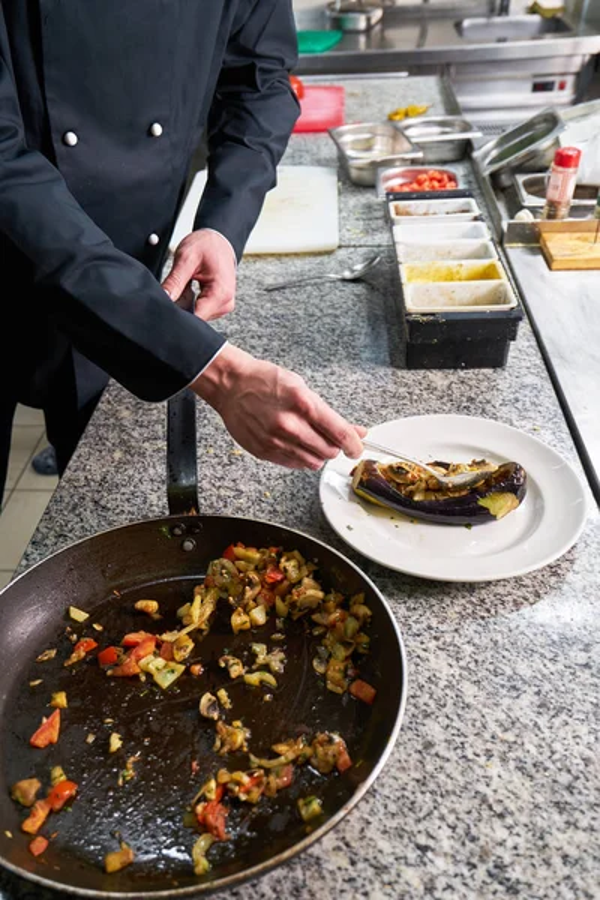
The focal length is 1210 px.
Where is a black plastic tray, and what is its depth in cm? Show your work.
Location: (453, 326)
Edge pixels: (411, 191), (470, 368)
Apparent size = √((470 - 411)² + (368 - 191)²) = 187 px
Physical size ≈ 24.2 cm
Depth = focal length · physical size / apparent size = 1210 · 24.2 / 187 = 156.6 cm
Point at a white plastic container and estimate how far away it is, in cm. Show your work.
Location: (459, 297)
Edge pixels: (404, 297), (513, 296)
Apparent size = √((513 - 404)² + (297 - 296)²) = 109 px
Physical size ≈ 14.6 cm
Depth = focal length · physical size / apparent size = 1210 · 14.6 / 109 = 162.1 cm
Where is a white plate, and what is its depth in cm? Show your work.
Location: (458, 542)
Edge pixels: (320, 497), (587, 509)
Apparent size = √((587 - 320)² + (509 - 497)²) = 267 px
Physical size ≈ 28.4 cm
Depth = focal length · physical size / apparent size = 1210 · 28.4 / 267 = 128.7 cm
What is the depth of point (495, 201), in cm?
204.3
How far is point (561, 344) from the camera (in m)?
1.641
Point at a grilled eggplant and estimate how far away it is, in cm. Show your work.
Location: (438, 498)
Edge pixels: (353, 485), (524, 495)
Apparent size = √((524 - 353)² + (495 - 485)²) = 171 px
Physical size ≈ 18.3 cm
Depth = focal length · physical size / apparent size = 1210 · 18.3 / 171 = 129.5 cm
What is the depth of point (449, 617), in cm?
120.8
